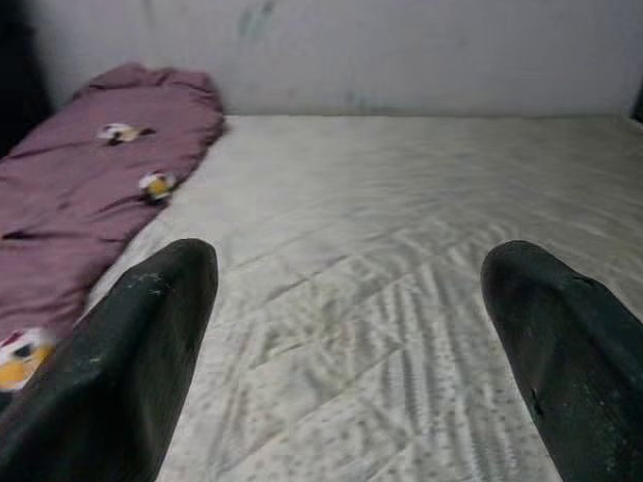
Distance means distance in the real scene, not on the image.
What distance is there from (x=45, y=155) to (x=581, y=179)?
1191 mm

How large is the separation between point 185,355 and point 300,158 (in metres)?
0.94

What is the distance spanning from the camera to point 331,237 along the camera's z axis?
741 millimetres

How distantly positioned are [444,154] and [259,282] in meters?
0.59

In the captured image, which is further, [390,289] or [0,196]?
[0,196]

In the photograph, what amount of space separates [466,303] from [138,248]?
0.54 m

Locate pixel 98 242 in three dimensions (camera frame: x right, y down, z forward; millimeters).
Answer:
(-373, 3, 706)

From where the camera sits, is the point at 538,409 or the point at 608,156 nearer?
the point at 538,409

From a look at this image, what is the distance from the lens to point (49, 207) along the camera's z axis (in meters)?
0.80

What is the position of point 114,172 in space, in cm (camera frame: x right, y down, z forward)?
(-43.3, -14.2, 88.3)

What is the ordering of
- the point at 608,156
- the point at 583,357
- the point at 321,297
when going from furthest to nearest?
the point at 608,156 > the point at 321,297 > the point at 583,357

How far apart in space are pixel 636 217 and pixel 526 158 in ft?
0.89

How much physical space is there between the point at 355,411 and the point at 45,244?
22.57 inches

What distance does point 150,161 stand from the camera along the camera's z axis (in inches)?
36.44

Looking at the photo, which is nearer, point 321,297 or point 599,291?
point 599,291

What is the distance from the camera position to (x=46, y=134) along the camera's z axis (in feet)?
3.32

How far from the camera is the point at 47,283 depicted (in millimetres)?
606

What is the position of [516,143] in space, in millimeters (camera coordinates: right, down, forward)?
(489, -243, 1049)

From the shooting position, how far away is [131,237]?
0.75m

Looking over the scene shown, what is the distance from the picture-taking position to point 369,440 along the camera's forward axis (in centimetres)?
44.1

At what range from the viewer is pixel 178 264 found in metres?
0.08

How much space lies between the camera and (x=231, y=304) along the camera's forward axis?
61.1cm

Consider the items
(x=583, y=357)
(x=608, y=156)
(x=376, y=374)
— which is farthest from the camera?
(x=608, y=156)
